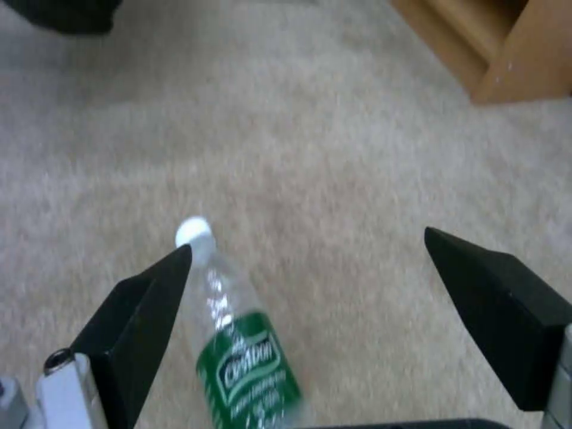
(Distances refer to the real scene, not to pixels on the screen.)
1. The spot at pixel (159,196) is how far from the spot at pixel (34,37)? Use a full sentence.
The spot at pixel (34,37) and the spot at pixel (159,196) are 278 millimeters apart.
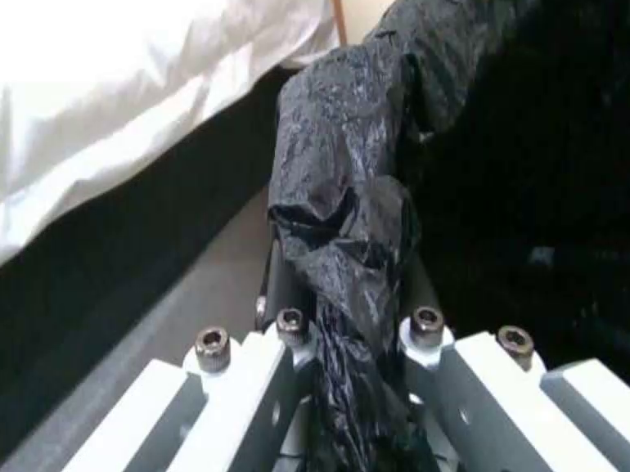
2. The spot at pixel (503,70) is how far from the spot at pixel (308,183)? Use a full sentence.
The spot at pixel (308,183) and the spot at pixel (503,70) are 97 millimeters apart.
